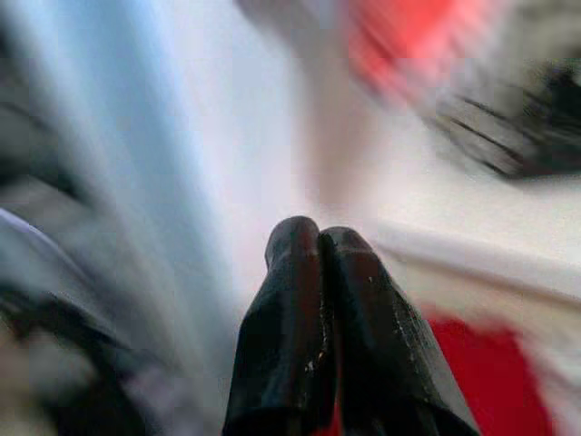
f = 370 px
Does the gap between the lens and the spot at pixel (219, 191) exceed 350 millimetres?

nope

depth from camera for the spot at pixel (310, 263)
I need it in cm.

about 7.3 centimetres

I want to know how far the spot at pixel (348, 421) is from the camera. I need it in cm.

about 6.4 centimetres

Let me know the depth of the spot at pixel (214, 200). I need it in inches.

about 10.5 inches

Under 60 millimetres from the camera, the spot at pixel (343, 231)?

nope

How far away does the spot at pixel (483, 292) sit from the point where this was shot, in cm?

about 37.3 centimetres

